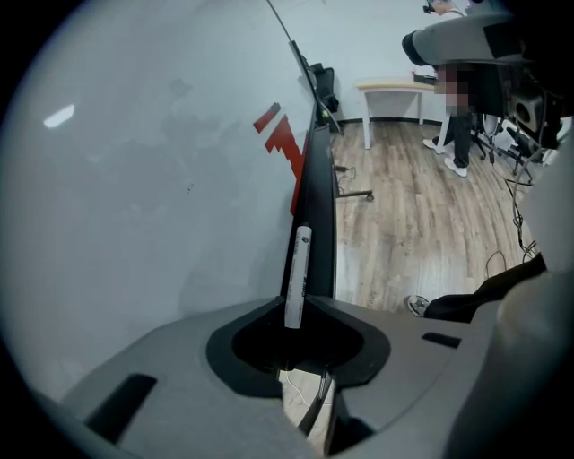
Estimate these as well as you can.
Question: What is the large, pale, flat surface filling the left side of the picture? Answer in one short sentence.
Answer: It is a whiteboard with some red marks near its edge.

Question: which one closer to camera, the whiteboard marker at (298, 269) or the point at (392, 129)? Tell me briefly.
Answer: I'd say the whiteboard marker at (298, 269).

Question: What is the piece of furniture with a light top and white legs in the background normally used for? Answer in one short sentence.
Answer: It is a table, normally used for working at or putting things on.

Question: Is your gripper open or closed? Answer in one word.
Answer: Closed

